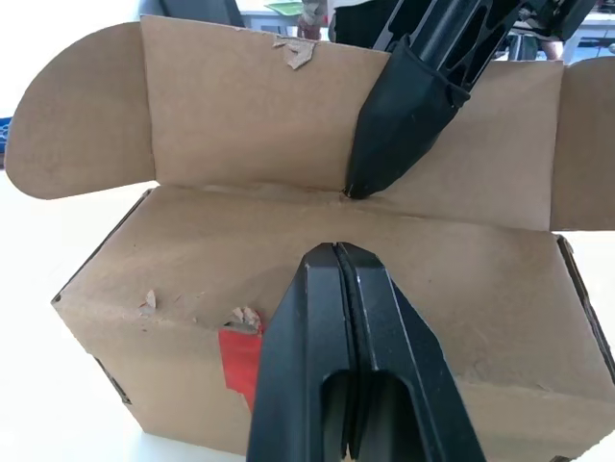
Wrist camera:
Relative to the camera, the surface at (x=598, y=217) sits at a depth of 120 millimetres.
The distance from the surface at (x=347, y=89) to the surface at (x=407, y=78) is 19 millimetres.
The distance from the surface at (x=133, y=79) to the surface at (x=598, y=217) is 157 millimetres.
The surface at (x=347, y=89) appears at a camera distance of 120 millimetres.
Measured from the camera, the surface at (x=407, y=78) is 114 millimetres away.
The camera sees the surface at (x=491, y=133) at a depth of 125 millimetres.
